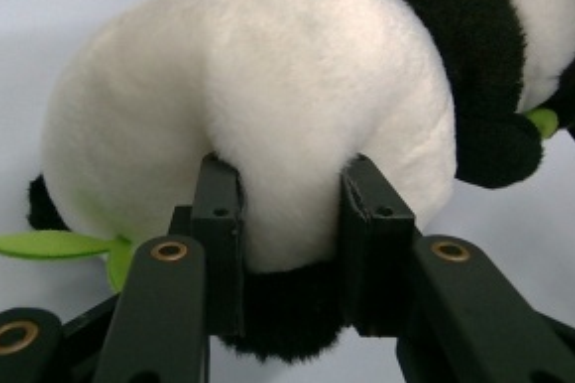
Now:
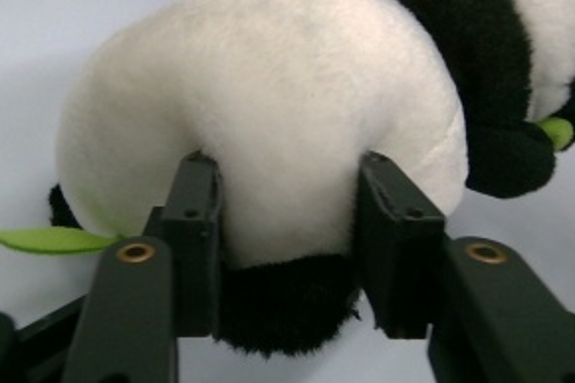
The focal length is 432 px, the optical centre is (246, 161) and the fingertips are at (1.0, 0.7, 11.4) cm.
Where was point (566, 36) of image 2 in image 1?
[558, 29]
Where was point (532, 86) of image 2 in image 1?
[524, 80]
